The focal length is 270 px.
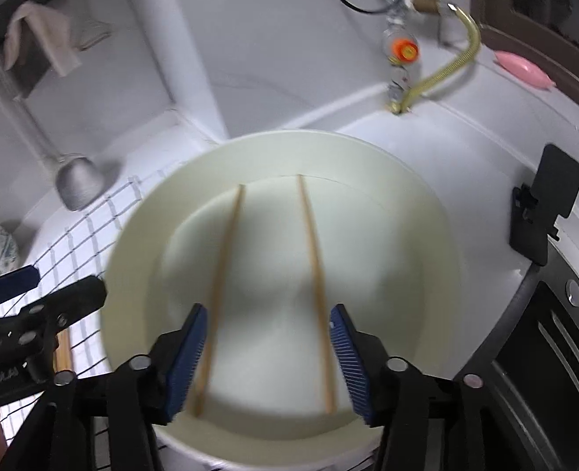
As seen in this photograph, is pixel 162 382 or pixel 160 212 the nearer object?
pixel 162 382

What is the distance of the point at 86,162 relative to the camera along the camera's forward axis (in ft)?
1.148

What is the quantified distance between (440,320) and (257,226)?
18.8 centimetres

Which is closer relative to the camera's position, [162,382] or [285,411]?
[162,382]

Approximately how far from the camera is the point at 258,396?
0.178 m

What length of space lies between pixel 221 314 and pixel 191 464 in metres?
0.145

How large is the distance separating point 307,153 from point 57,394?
28.2 centimetres

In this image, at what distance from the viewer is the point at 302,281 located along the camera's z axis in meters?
0.229

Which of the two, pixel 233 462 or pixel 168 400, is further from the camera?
pixel 233 462

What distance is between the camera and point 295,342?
200 millimetres

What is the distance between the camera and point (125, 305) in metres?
0.206

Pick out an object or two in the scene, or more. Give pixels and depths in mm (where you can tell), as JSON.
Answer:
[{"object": "black stand", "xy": [544, 208]}, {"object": "hose", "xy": [472, 40]}, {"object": "metal ladle", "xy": [77, 181], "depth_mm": 346}, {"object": "cream round basin", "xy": [280, 318], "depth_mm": 213}]

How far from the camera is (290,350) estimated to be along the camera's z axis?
19.7 centimetres

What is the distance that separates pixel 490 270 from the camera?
9.10 inches

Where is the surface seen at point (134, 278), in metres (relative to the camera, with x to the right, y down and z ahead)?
(-0.149, 0.041, 0.227)

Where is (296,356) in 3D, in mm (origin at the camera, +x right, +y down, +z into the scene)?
(7, 92, 194)

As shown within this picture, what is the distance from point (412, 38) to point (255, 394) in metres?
0.444

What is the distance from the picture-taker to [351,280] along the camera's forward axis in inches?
8.81
